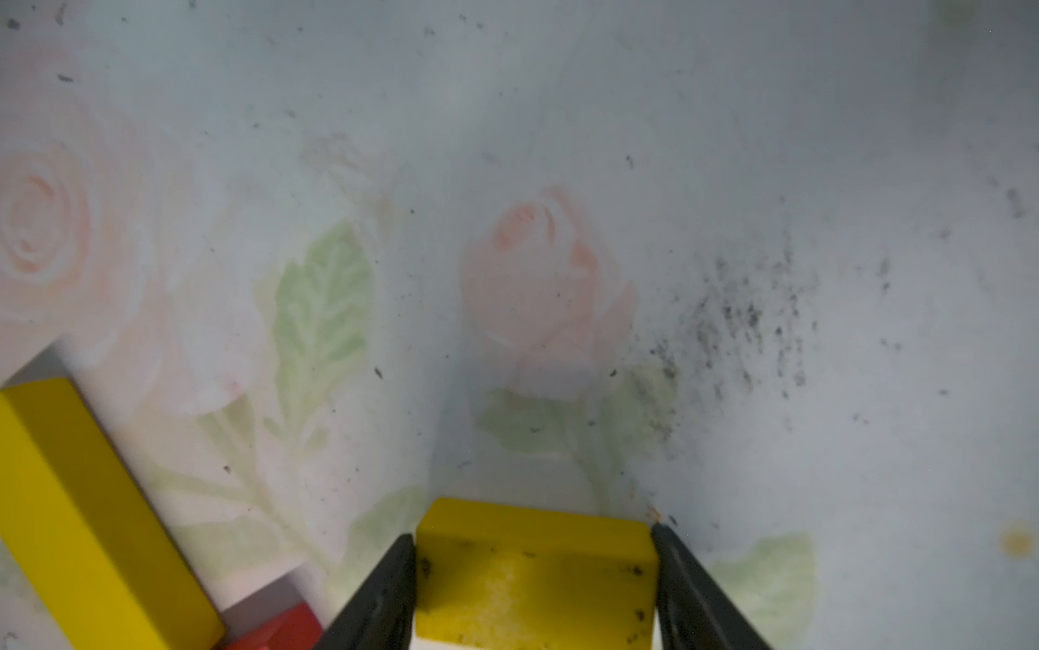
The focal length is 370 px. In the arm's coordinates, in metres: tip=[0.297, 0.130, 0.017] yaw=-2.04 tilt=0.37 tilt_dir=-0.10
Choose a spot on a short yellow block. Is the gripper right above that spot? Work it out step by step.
Short yellow block: pixel (534, 563)
Spot straight below the gripper: (523, 541)
Offset right in the image ≈ 0.004 m
Offset up in the image ≈ 0.003 m
Image right, in the arm's axes = (cos(yaw), sin(yaw)) = (cos(-2.04), sin(-2.04)) = (-0.452, -0.892)
Image up, in the arm's axes = (-sin(yaw), cos(yaw)) = (0.892, -0.452)
Move = offset right × image right + offset up × image up = 0.004 × (-0.452, -0.892) + 0.003 × (0.892, -0.452) = (0.001, -0.005) m
Target = tip + move = (0.297, 0.130) + (0.001, -0.005) = (0.298, 0.125) m
Distance to move = √(0.001² + (-0.005)²) = 0.005 m
Lined up (within 0.02 m)? 0.005 < 0.02, so yes
